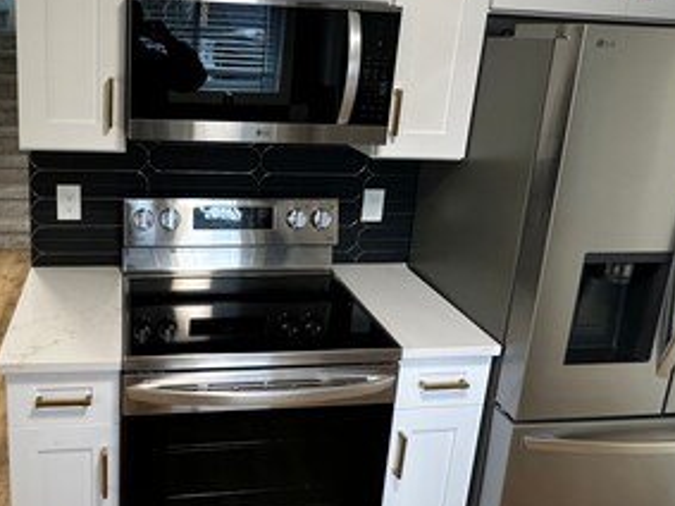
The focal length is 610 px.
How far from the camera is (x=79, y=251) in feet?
6.72

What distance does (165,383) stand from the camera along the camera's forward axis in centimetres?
157

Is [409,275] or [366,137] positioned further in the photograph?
[409,275]

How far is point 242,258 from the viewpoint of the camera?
2.17 metres

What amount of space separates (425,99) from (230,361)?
1030mm

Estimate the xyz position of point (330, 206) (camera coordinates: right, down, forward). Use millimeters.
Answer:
(-49, -181, 2264)

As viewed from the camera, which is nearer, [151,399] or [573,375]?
[151,399]

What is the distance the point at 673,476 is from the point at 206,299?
153 cm

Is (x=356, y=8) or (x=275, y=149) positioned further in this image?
(x=275, y=149)

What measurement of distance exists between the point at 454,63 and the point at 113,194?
47.6 inches

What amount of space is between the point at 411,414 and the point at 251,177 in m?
0.93

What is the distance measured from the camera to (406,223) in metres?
2.48

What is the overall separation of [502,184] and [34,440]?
1516 mm

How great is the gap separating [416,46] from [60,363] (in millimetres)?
1399

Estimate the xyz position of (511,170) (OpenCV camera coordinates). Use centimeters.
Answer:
(47, -25, 189)

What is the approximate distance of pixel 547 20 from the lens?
2.08 meters

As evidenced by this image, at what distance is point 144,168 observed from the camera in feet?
6.66

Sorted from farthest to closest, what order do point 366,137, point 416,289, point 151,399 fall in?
point 416,289
point 366,137
point 151,399

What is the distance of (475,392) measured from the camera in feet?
6.64

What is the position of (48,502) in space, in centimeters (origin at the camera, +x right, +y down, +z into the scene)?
(-81, 69, 165)

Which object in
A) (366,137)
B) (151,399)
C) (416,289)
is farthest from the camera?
(416,289)

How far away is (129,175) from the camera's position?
6.63 feet

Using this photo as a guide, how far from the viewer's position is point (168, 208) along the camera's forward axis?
80.3 inches
